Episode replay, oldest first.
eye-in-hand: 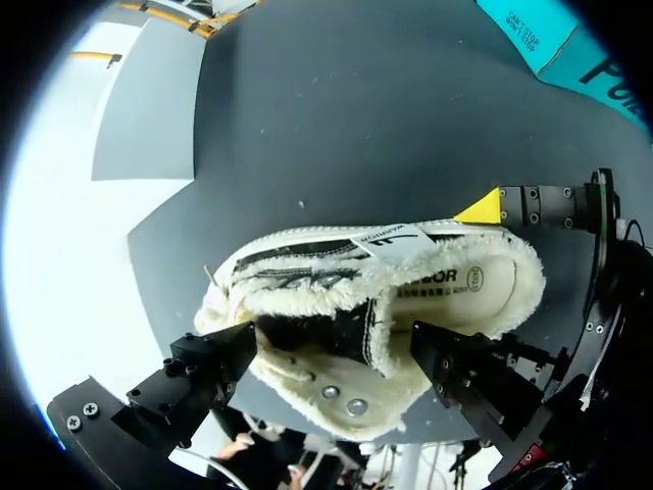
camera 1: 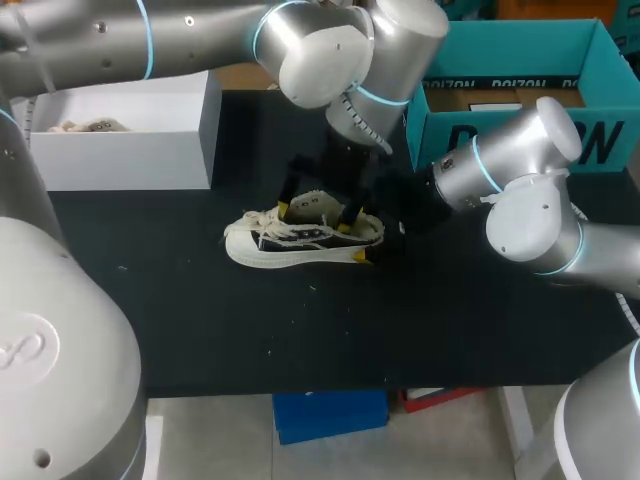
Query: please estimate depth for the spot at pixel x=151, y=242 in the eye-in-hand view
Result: About 11.3 in from the camera.
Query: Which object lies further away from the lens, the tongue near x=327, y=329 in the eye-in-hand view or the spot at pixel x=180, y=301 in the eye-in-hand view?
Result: Farther: the spot at pixel x=180, y=301 in the eye-in-hand view
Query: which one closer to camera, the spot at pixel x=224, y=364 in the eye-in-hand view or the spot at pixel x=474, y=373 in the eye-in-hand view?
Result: The spot at pixel x=474, y=373 in the eye-in-hand view sits closer.
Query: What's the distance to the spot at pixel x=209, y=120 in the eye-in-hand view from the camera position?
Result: Depth: 7.7 in.
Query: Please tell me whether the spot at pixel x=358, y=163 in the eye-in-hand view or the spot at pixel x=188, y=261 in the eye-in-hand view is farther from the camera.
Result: I think the spot at pixel x=188, y=261 in the eye-in-hand view.
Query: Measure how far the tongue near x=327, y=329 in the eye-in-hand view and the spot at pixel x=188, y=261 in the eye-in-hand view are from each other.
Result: My estimate is 9.4 in.
